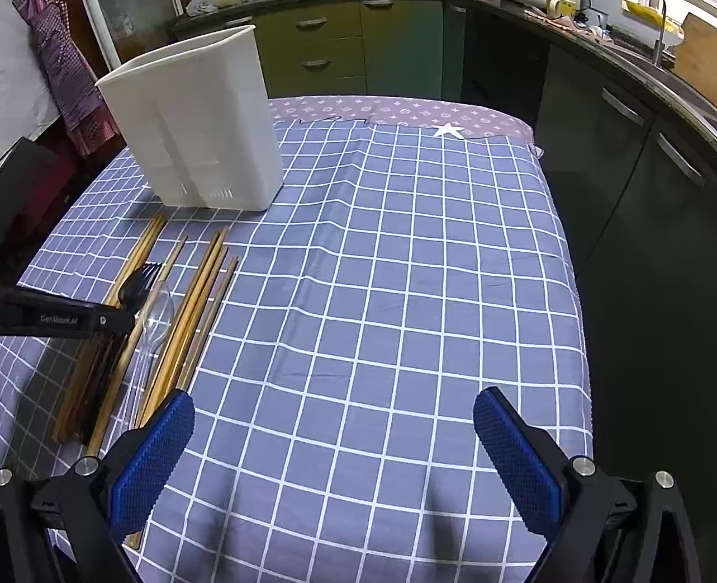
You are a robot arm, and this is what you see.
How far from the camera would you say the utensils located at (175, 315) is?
Looks like 9.4 inches.
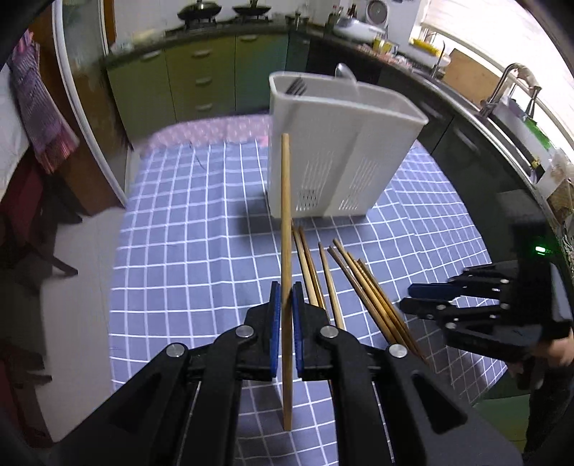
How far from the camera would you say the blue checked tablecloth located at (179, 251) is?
Looks like 9.3 inches.
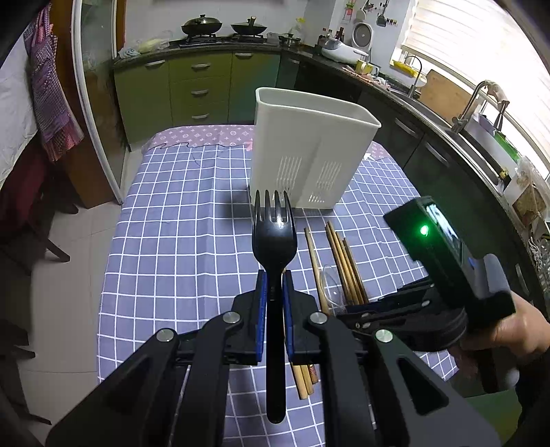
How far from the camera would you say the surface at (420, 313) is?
Looks like 4.0 inches.
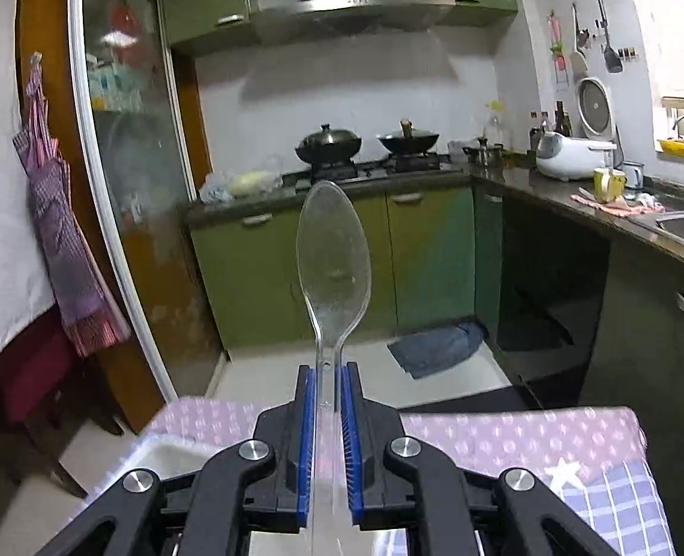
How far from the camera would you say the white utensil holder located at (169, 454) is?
Looks like 7.2 inches.
